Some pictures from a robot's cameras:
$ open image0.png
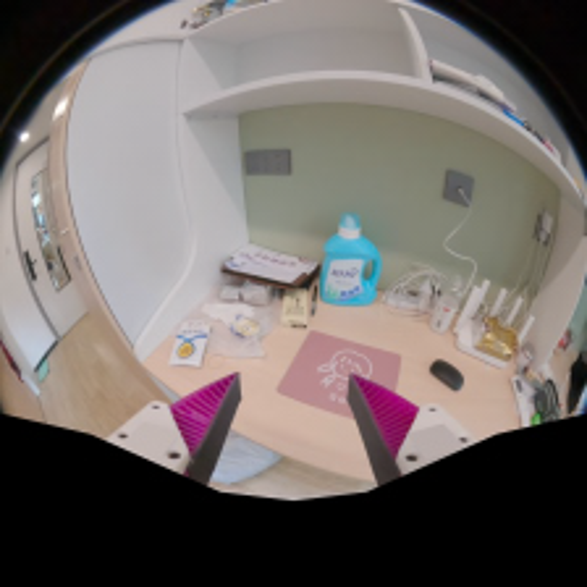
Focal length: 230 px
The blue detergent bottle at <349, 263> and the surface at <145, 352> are 637 millimetres apart.
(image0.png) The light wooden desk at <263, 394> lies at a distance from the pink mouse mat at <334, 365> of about 183 millimetres.
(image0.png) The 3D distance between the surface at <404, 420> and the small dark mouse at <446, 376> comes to 503 millimetres.
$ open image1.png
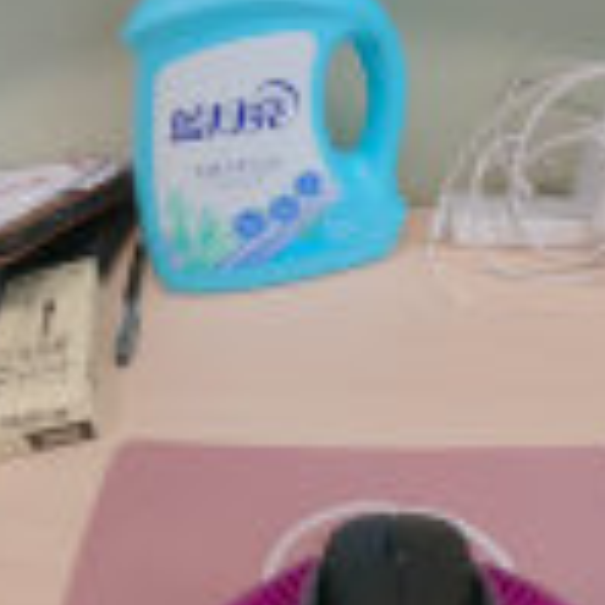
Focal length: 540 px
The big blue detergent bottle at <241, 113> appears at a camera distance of 292 millimetres.
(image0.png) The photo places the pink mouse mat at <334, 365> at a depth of 534 millimetres.
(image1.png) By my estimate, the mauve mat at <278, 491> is 228 millimetres from the camera.
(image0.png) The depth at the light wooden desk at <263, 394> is 475 millimetres.
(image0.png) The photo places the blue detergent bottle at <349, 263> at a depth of 620 millimetres.
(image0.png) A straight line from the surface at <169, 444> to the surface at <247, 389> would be 453 millimetres long.
